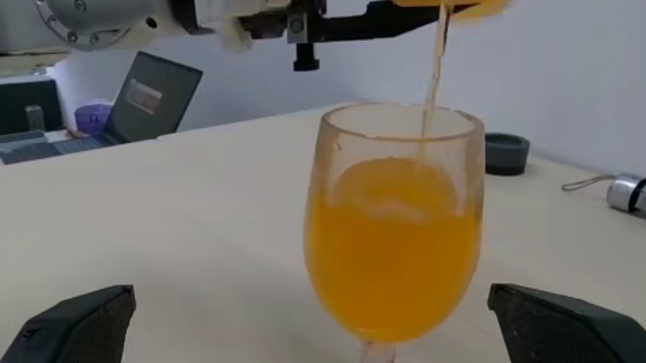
the depth at the drink at (390, 234)?
Answer: 192 mm
Quick one: is the drink at (390, 234) under 40 mm wide? Return a boolean.
Answer: false
